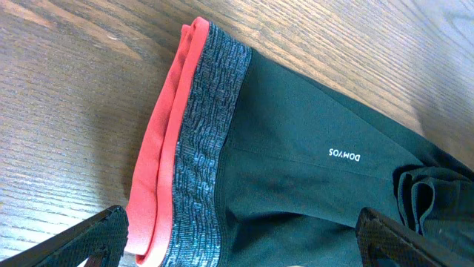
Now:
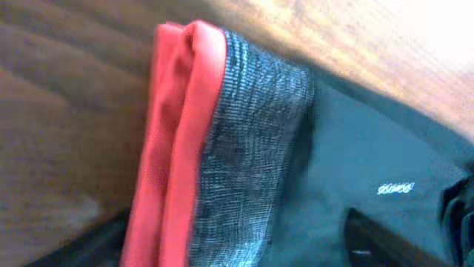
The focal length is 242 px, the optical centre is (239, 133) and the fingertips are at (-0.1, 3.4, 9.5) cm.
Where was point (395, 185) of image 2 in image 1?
[345, 152]
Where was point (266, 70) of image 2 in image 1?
[227, 39]
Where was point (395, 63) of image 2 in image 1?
[343, 70]
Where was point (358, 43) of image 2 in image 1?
[310, 54]
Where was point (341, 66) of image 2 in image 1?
[296, 65]
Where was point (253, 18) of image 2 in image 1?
[235, 33]
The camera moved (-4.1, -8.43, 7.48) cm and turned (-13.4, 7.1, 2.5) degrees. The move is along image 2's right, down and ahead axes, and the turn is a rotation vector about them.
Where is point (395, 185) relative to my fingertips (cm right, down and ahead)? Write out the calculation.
In image 1: (345, 152)
Lens distortion: small
Without the rotation = (345, 152) rotated by (13.4, -7.1, -2.5) degrees = (311, 92)
Disparity in y = 92 - 185 = -93 px
Pixels from centre = 92 - 133 = -41 px
Depth = (focal length * move down - pixels from centre * move ahead) / disparity = (242 * (-8.43) - (-41) * 7.48) / (-93) = (-2040.06 - (-306.68)) / (-93) = -1733.38 / (-93) = 18.6 cm
Right of the camera ≈ 12.2 cm
Down from the camera ≈ 4.0 cm
Offset = (right, down, depth) - fingertips = (12.2, 4.0, 18.6) - (-0.1, 3.4, 9.5) = (12.3, 0.6, 9.1) cm
Would the fingertips close on that exact spot? no
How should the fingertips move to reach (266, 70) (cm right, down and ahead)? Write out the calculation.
In image 1: (227, 39)
Lens distortion: small
Without the rotation = (227, 39) rotated by (13.4, -7.1, -2.5) degrees = (187, -35)
Disparity in y = -35 - 70 = -105 px
Pixels from centre = -35 - 133 = -168 px
Depth = (focal length * move down - pixels from centre * move ahead) / disparity = (242 * (-8.43) - (-168) * 7.48) / (-105) = (-2040.06 - (-1256.64)) / (-105) = -783.42 / (-105) = 7.5 cm
Right of the camera = (x - centre x) * depth / focal length = (266 - 239) * 7.5 / 242 = 0.8 cm
Down from the camera = (y - centre y) * depth / focal length = (70 - 133) * 7.5 / 242 = -2.0 cm
Offset = (right, down, depth) - fingertips = (0.8, -2.0, 7.5) - (-0.1, 3.4, 9.5) = (0.9, -5.4, -2.0) cm
Would the fingertips close on that exact spot? no
